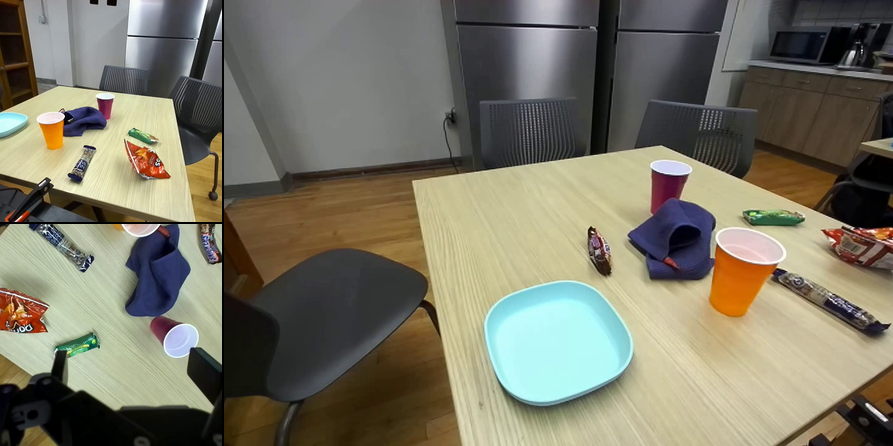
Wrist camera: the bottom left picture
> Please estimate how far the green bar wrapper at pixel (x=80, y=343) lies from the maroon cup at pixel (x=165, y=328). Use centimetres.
Roughly 22.6cm.
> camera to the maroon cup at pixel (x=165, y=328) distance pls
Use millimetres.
It's 592mm away.
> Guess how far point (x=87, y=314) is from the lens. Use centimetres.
61.6cm.
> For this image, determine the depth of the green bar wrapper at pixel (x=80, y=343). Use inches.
I'd estimate 24.2in.
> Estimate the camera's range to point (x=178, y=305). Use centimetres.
Somewhere near 67.5cm.
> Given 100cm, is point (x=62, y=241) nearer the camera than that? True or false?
True.
